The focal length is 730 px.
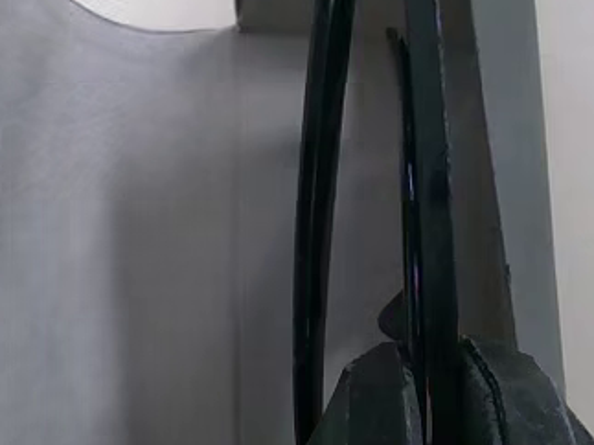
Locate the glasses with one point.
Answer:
(411, 144)

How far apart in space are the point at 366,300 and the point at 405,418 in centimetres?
6.4

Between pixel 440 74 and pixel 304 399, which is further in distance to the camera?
pixel 304 399

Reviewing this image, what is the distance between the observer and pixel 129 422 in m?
0.124

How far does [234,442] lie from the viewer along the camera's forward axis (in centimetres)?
12.6

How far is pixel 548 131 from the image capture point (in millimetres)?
149

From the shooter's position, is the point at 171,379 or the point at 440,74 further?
the point at 171,379

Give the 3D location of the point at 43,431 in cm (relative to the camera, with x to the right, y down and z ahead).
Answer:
(-3.8, 3.2, 11.0)

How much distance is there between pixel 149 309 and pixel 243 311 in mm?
17

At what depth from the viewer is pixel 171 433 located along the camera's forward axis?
0.125m

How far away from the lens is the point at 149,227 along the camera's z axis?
0.450ft

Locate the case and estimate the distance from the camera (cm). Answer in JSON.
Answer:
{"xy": [91, 401], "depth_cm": 12.2}

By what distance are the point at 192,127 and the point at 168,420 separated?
56 millimetres

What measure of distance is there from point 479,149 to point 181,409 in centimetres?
6.8

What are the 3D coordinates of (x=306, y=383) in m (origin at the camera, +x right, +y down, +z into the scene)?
(0.002, 0.028, 0.122)

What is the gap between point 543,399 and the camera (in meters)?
0.073

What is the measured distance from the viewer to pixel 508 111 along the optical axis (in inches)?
4.65

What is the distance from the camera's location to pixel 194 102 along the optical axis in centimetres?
14.5
